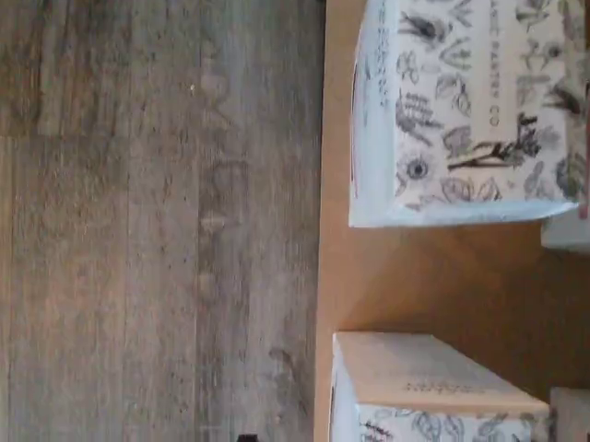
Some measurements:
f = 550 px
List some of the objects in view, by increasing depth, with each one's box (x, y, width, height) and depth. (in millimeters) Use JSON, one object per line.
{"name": "white floral pastry box", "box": [349, 0, 238, 227], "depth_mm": 185}
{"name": "white floral pastry box", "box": [329, 332, 220, 110], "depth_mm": 203}
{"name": "brown cardboard sheet", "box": [314, 0, 276, 442], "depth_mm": 366}

